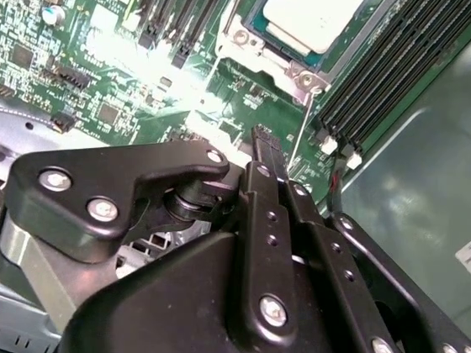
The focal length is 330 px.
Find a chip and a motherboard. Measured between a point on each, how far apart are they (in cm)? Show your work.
Chip: pixel (21, 55), depth: about 19.8 cm
Motherboard: pixel (127, 60), depth: about 19.9 cm
Offset across the image: about 6.4 cm
Depth offset = 19.9 - 19.8 = 0.1 cm
Distance = sqrt(offset across the image^2 + depth offset^2) = sqrt(6.4^2 + 0.1^2) = 6.4 cm
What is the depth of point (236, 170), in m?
0.131
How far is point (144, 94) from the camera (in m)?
0.210
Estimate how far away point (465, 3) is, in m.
0.178
